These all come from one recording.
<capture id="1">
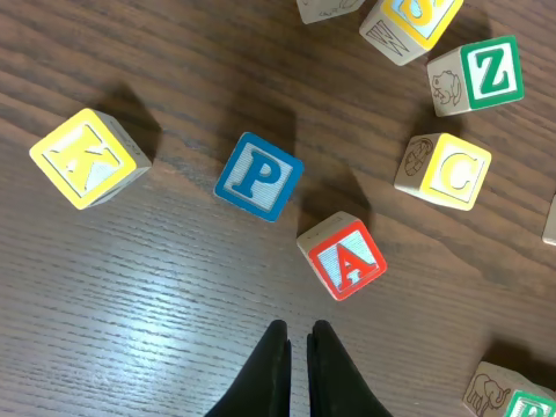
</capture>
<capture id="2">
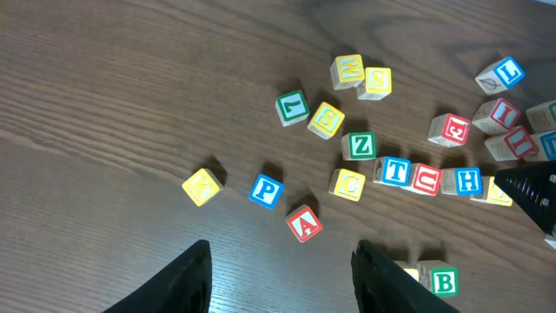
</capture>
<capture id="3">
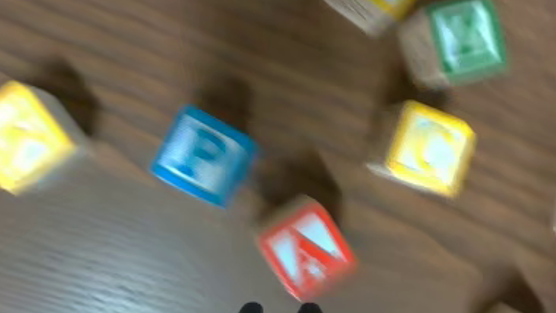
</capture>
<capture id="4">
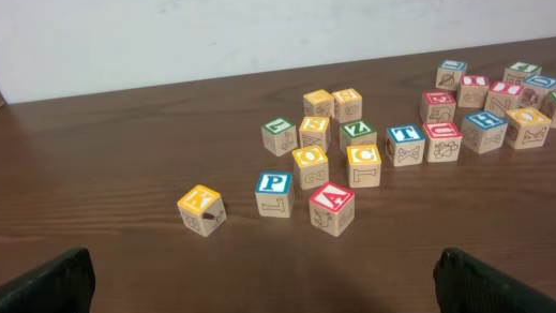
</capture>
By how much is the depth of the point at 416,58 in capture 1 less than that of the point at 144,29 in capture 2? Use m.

0.150m.

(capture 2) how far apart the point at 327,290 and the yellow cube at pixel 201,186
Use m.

Approximately 0.191m.

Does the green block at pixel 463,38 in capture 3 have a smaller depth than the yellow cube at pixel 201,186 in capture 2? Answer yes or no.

Yes.

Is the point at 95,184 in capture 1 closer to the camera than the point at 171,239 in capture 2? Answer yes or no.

Yes.

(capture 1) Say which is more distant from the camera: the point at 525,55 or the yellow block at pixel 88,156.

The point at 525,55.

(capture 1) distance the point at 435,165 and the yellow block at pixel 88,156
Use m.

Approximately 0.149m.

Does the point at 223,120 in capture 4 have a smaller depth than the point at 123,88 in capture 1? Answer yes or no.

No.

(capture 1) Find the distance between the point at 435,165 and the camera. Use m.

Approximately 0.171m.

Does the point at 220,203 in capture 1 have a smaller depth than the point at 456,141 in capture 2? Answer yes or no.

Yes.

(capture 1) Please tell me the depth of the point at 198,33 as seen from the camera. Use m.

Approximately 0.181m.

